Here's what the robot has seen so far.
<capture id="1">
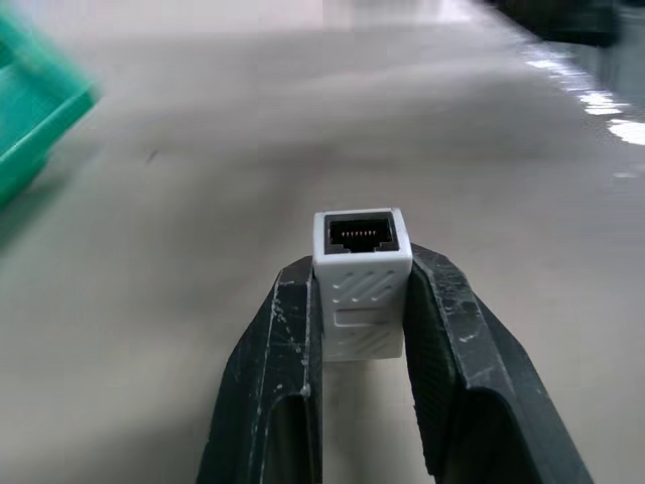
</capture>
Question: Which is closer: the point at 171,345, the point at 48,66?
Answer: point at 171,345

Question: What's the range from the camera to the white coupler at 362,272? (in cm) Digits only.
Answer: 8.3

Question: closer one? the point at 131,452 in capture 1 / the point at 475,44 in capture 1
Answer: point at 131,452 in capture 1

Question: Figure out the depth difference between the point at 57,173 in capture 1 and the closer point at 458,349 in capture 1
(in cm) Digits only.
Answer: 10.2

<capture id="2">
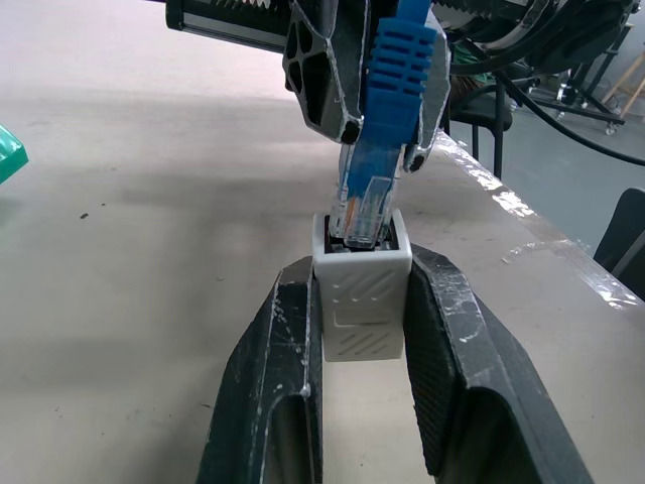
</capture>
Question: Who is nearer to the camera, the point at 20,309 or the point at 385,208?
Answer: point at 385,208

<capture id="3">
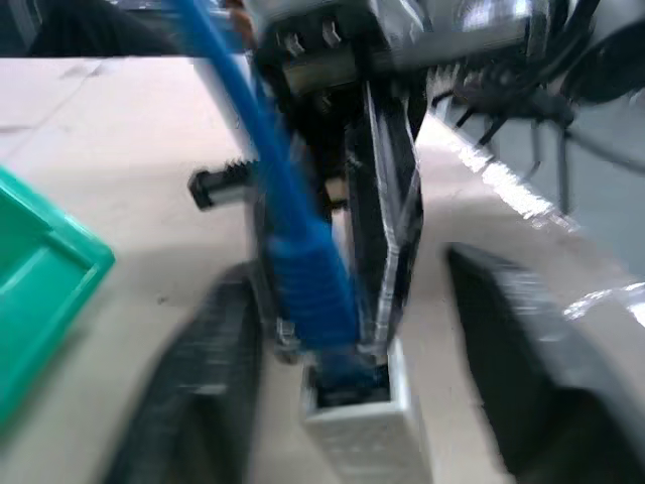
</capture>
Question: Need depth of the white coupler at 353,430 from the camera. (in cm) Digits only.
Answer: 7.9

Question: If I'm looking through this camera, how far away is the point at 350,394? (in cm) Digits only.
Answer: 7.8

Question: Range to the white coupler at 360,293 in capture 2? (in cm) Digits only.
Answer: 8.5

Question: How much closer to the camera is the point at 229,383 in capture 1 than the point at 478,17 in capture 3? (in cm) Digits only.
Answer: 4.0

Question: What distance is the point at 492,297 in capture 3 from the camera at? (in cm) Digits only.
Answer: 7.5

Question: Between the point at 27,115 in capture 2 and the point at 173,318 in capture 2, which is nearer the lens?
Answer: point at 173,318 in capture 2

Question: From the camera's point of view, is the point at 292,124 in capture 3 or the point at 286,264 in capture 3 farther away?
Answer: point at 292,124 in capture 3

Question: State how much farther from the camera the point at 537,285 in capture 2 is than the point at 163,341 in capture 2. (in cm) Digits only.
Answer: 5.3

